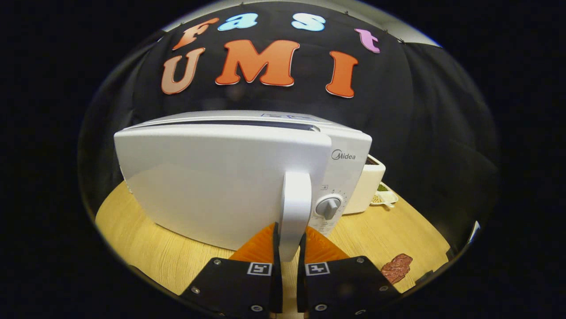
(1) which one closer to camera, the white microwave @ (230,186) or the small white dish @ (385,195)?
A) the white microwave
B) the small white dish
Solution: A) the white microwave
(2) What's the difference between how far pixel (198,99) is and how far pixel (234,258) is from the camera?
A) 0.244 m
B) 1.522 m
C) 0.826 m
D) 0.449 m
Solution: D) 0.449 m
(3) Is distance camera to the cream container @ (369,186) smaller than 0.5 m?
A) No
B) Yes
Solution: B) Yes
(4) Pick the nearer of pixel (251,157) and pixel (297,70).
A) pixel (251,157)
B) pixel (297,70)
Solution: A) pixel (251,157)
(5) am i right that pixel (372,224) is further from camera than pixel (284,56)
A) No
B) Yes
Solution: A) No
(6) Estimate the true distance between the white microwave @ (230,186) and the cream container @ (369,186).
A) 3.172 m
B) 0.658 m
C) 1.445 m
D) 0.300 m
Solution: D) 0.300 m
